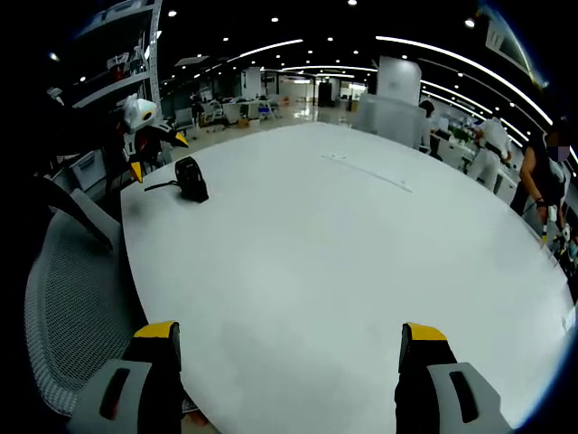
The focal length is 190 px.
Tell me how far into the scene the surface at (285,221) sits, measured from the camera. [millimetres] Number only.
316

The surface at (368,104) closer than the surface at (140,214)?
No

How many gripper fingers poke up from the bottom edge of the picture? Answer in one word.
Two

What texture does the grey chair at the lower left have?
A fine woven mesh

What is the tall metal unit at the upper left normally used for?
It is a shelving rack, used for storing things on its shelves.

